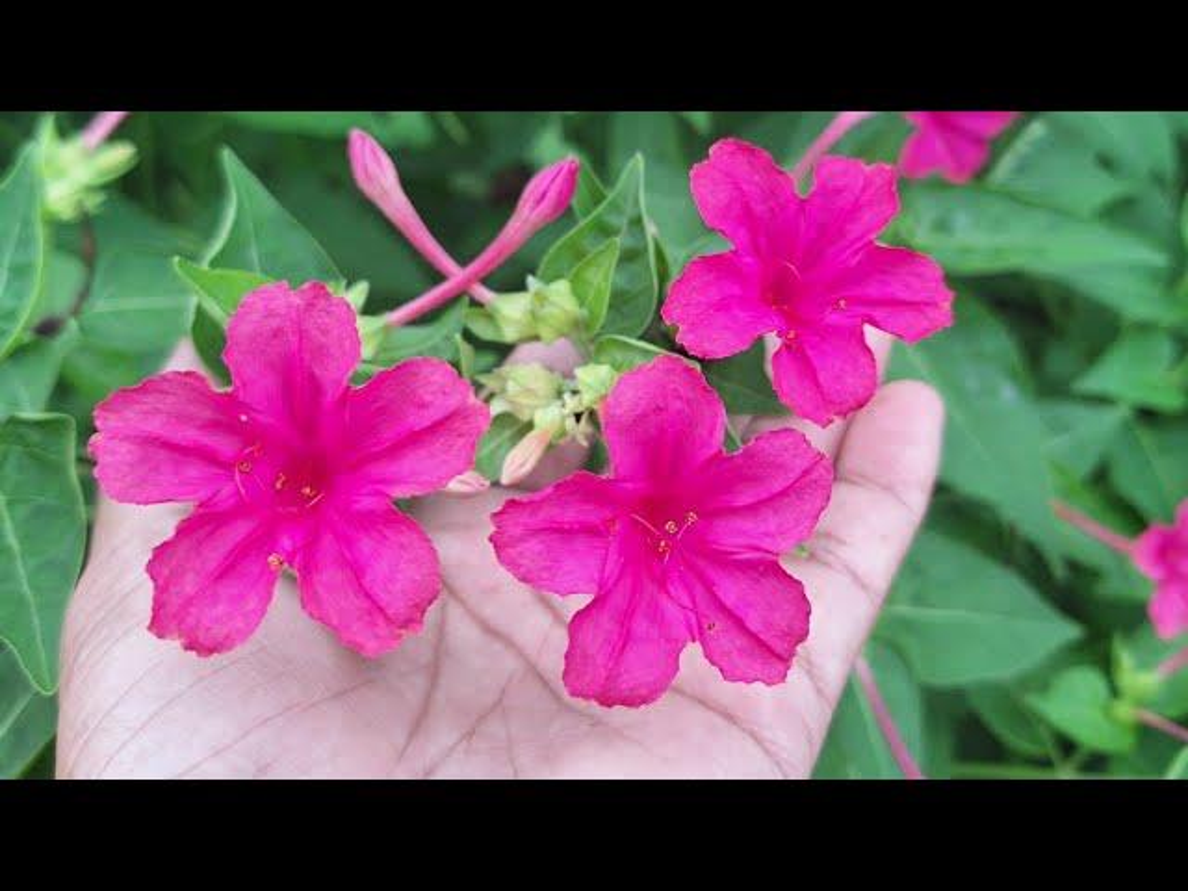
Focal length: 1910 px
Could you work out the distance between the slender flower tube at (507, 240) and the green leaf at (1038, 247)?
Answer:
80 millimeters
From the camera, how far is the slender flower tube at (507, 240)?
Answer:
219 millimeters
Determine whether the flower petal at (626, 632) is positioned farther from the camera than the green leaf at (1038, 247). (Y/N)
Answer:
N
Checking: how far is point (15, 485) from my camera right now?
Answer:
211 millimeters
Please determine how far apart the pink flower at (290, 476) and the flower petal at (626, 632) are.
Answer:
40 millimeters
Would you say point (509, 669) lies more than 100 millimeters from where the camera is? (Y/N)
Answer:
Y
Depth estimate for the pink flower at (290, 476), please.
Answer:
206 millimeters
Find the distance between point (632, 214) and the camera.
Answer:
217 millimeters
